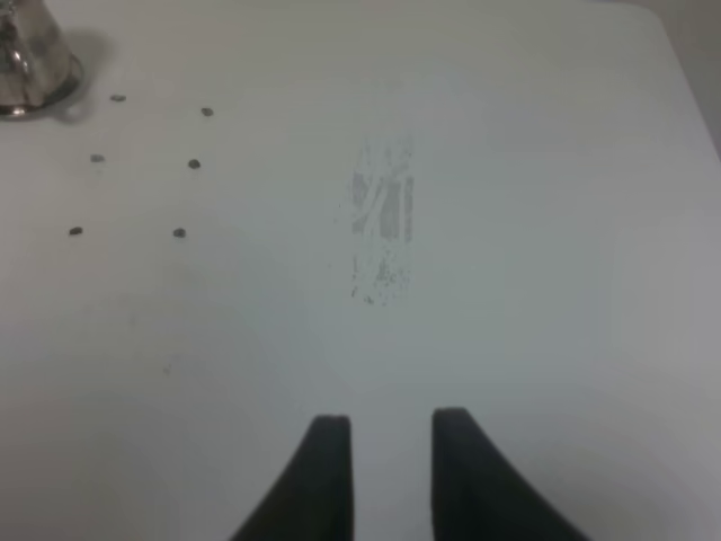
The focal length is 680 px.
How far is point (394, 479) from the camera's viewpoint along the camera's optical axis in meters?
0.348

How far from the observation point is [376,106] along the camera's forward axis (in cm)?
54.9

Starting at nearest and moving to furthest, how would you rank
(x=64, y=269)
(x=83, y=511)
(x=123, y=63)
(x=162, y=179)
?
1. (x=83, y=511)
2. (x=64, y=269)
3. (x=162, y=179)
4. (x=123, y=63)

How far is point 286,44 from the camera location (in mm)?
602

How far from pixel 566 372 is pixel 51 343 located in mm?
298

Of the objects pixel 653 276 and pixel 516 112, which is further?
pixel 516 112

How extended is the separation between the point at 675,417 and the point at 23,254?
1.329ft

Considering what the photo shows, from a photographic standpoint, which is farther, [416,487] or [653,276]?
[653,276]

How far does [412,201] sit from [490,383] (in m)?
0.153

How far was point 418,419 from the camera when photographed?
0.370m

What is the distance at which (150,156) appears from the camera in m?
0.504

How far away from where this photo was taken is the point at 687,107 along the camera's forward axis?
0.557m

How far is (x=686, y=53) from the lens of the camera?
0.608 metres

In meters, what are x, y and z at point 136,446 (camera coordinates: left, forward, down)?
(0.116, 0.358, 0.090)

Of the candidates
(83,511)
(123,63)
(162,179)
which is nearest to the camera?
(83,511)

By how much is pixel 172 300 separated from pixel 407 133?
0.225 m

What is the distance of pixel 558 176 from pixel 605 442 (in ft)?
0.695

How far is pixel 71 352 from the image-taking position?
0.394m

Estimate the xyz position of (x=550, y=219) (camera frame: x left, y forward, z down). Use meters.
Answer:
(-0.133, 0.472, -0.038)

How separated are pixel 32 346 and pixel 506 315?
281 mm

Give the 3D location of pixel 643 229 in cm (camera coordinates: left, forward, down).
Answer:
(-19.5, 46.8, -3.1)

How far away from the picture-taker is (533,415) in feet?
1.226

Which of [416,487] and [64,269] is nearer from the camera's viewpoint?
[416,487]
